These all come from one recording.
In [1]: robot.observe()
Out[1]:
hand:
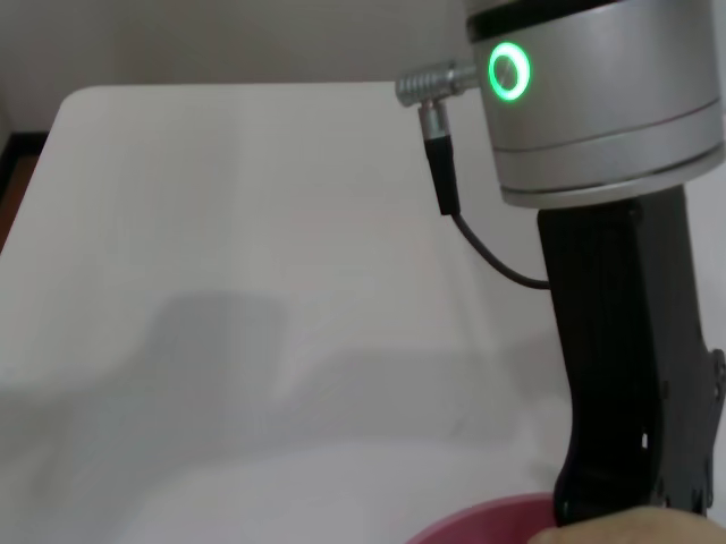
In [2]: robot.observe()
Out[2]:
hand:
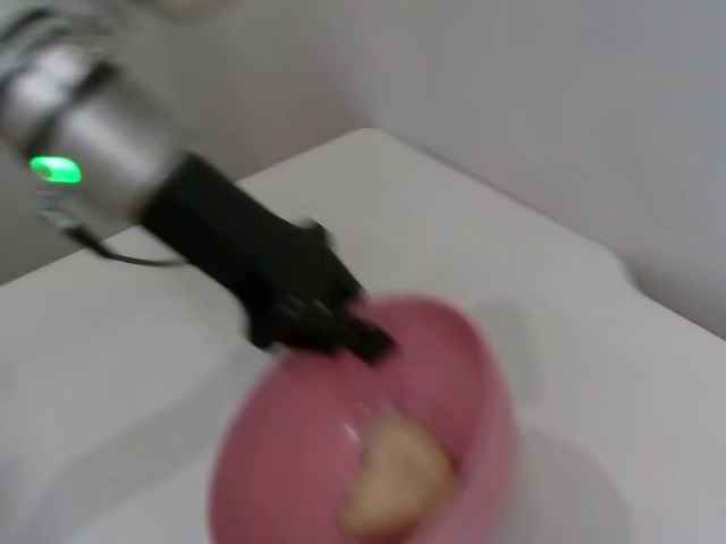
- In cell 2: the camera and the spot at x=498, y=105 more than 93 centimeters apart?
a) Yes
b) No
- b
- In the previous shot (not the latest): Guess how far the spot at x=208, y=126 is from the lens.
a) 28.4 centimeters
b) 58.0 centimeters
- b
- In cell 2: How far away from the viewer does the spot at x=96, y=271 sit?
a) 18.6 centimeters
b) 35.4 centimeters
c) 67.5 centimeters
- c
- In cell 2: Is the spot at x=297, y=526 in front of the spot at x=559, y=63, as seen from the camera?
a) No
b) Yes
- b
